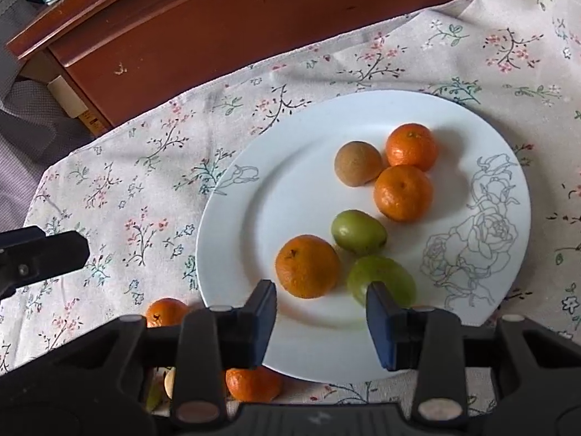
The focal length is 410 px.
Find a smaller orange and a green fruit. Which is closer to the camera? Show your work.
Smaller orange: at (411, 144), depth ≈ 23.7 cm
Green fruit: at (368, 270), depth ≈ 19.9 cm
Compare the depths: 19.9 < 23.7
Closer: green fruit
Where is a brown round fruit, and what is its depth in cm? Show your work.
Position in the image: (358, 164)
Edge pixels: (335, 173), (378, 152)
Size in the image = √((378 − 335)² + (173 − 152)²) = 48 px
Real size ≈ 3.0 cm
Depth = focal length × real size ÷ size in the image = 410 × 3.0 ÷ 48 = 25.6 cm
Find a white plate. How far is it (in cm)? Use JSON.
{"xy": [282, 189], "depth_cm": 28.1}
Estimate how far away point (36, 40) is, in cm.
30.8
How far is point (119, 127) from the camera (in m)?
0.419
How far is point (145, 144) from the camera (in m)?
0.389
